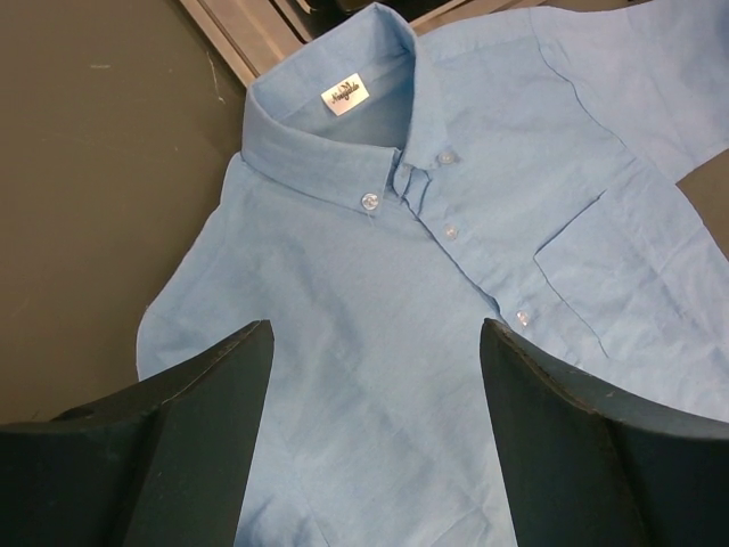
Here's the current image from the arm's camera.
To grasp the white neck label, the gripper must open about 0.020 m.
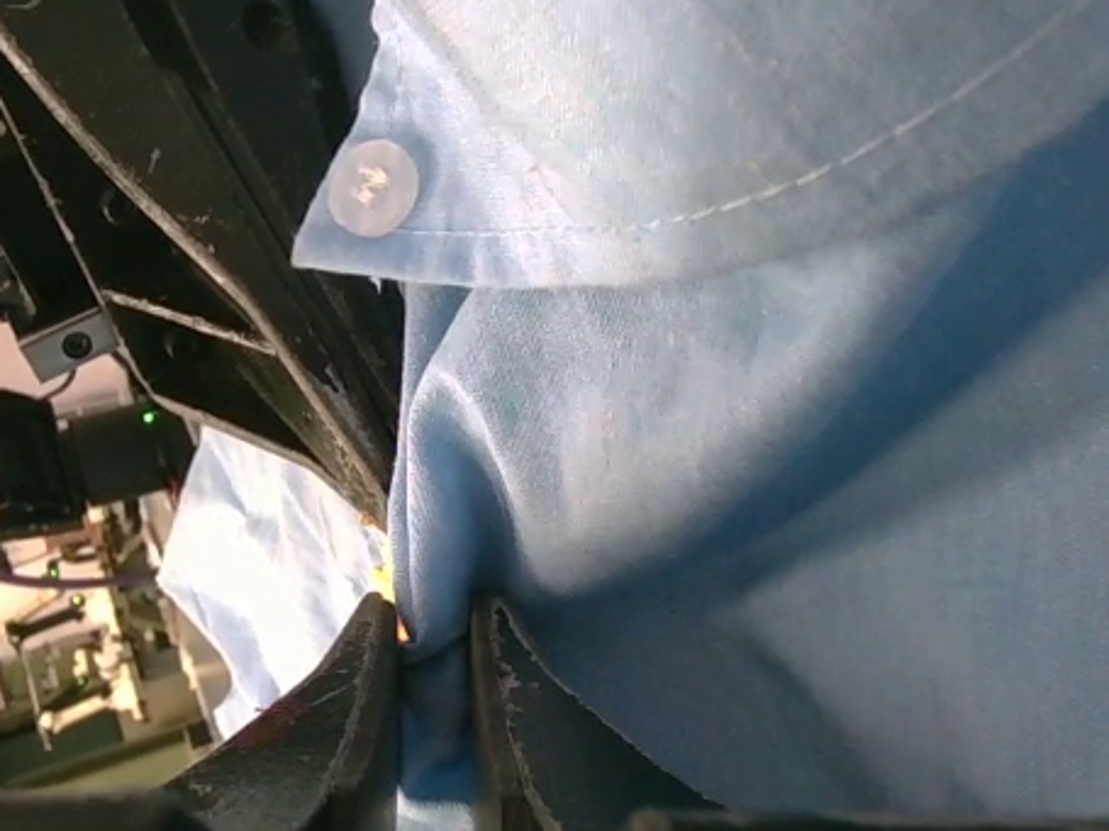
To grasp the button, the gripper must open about 0.012 m.
